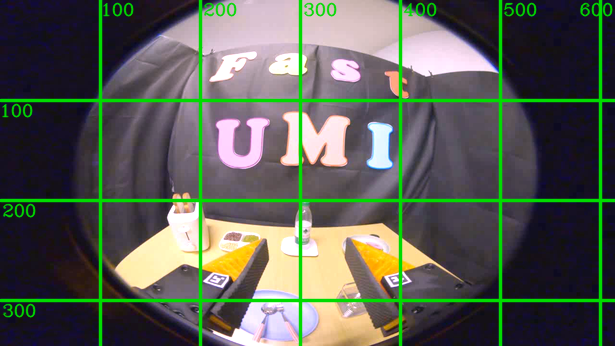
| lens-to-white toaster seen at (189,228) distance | 37.4 centimeters |
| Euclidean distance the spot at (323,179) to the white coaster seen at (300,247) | 41.5 centimeters |
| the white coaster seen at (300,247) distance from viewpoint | 55.2 centimeters |
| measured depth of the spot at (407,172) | 80.4 centimeters |
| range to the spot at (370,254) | 10.4 centimeters |
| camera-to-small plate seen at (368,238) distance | 60.6 centimeters |
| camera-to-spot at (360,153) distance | 81.2 centimeters |
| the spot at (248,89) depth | 68.3 centimeters |
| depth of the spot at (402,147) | 81.4 centimeters |
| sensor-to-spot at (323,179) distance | 81.5 centimeters |
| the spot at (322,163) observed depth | 80.3 centimeters |
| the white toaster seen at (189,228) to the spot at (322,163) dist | 68.5 centimeters |
